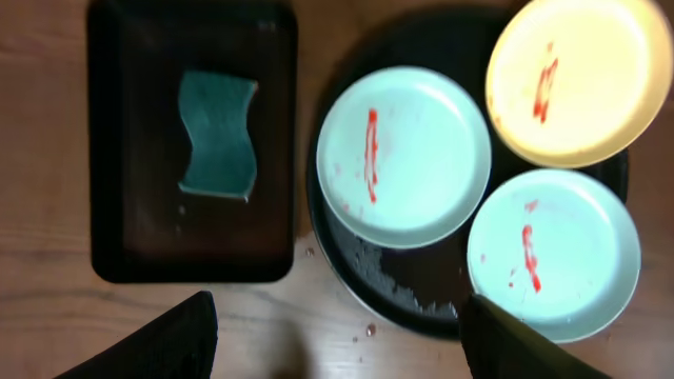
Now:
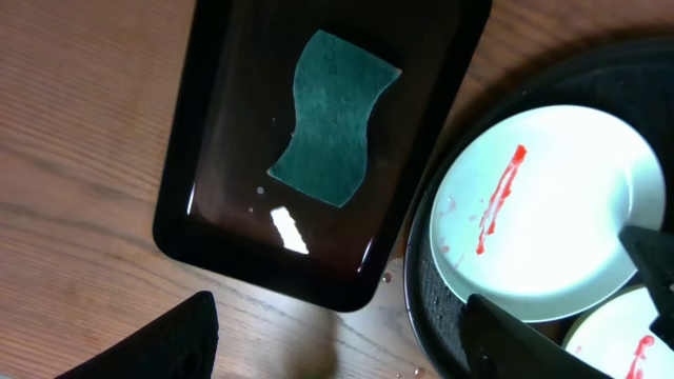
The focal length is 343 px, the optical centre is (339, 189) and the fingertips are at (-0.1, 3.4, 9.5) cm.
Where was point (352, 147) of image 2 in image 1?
[239, 146]
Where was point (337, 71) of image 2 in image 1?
[208, 94]
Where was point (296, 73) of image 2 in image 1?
[180, 106]
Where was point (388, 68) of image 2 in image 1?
[245, 82]
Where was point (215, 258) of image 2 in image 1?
[156, 274]
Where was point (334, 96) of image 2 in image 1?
[212, 113]
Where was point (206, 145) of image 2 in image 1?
[126, 186]
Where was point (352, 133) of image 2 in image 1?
[236, 136]
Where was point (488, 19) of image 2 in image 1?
[298, 34]
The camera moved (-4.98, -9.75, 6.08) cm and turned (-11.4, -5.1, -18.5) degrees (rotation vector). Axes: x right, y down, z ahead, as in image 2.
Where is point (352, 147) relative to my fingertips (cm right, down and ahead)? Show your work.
Same point in image 1: (239, 146)
Lens distortion: small
With the camera's turn undone = (239, 146) rotated by (11.4, 5.1, 18.5) degrees = (297, 50)
Disparity in y = 50 − 147 = -97 px
Pixels from centre = 50 − 189 = -139 px
Depth = (focal length × move down − pixels from centre × move ahead) ÷ disparity = (343 × (-9.75) − (-139) × 6.08) ÷ (-97) = (-3344.25 − (-845.12)) ÷ (-97) = -2499.13 ÷ (-97) = 25.8 cm
Right of the camera = (x − centre x) × depth ÷ focal length = (352 − 339) × 25.8 ÷ 343 = 1.0 cm
Down from the camera = (y − centre y) × depth ÷ focal length = (147 − 189) × 25.8 ÷ 343 = -3.2 cm
From the fingertips = (right, down, depth) − fingertips = (1.0, -3.2, 25.8) − (-0.1, 3.4, 9.5) = (1.1, -6.6, 16.3) cm
Would the fingertips close on that exact spot? no
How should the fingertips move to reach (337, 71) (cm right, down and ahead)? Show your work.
Same point in image 1: (208, 94)
Lens distortion: small
With the camera's turn undone = (208, 94) rotated by (11.4, 5.1, 18.5) degrees = (282, -16)
Disparity in y = -16 − 71 = -87 px
Pixels from centre = -16 − 189 = -205 px
Depth = (focal length × move down − pixels from centre × move ahead) ÷ disparity = (343 × (-9.75) − (-205) × 6.08) ÷ (-87) = (-3344.25 − (-1246.4)) ÷ (-87) = -2097.85 ÷ (-87) = 24.1 cm
Right of the camera = (x − centre x) × depth ÷ focal length = (337 − 339) × 24.1 ÷ 343 = -0.1 cm
Down from the camera = (y − centre y) × depth ÷ focal length = (71 − 189) × 24.1 ÷ 343 = -8.3 cm
From the fingertips = (right, down, depth) − fingertips = (-0.1, -8.3, 24.1) − (-0.1, 3.4, 9.5) = (0.0, -11.7, 14.6) cm
Would the fingertips close on that exact spot? no
